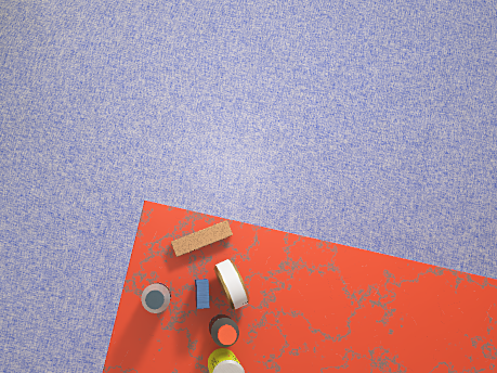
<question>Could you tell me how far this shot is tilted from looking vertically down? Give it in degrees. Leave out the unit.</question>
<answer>12</answer>
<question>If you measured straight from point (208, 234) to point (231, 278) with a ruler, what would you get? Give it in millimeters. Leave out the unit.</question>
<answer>101</answer>
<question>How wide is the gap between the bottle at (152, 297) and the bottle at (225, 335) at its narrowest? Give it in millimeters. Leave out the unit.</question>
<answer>83</answer>
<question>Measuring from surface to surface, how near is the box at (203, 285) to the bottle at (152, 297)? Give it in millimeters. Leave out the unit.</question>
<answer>45</answer>
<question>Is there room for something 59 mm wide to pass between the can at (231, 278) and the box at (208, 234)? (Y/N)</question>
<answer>N</answer>
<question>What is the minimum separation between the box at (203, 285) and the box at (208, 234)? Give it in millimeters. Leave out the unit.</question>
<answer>50</answer>
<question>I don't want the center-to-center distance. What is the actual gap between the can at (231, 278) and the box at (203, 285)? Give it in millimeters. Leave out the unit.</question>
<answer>18</answer>
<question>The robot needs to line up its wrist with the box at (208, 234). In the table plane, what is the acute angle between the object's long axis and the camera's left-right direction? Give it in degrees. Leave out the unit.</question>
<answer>22</answer>
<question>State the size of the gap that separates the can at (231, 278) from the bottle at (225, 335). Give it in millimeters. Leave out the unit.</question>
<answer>16</answer>
